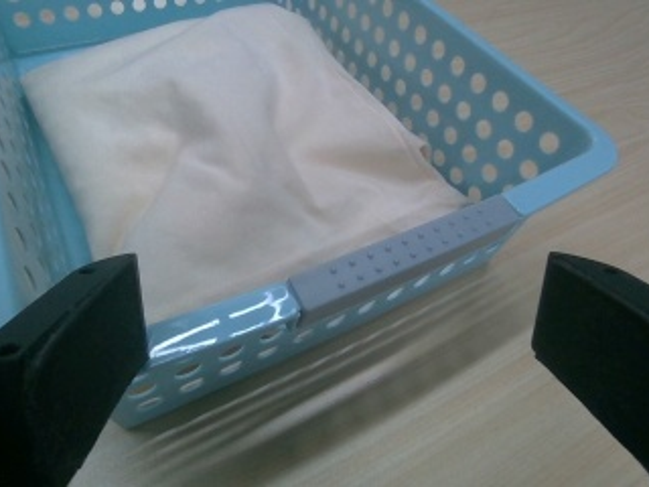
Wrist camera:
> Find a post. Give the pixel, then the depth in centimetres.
This photo doesn't show any post.
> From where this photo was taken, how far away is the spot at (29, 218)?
14.7 cm
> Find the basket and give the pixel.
(516, 122)
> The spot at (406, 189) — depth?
23.0 cm
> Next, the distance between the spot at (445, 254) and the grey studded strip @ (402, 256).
1.5 cm
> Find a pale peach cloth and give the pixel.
(232, 165)
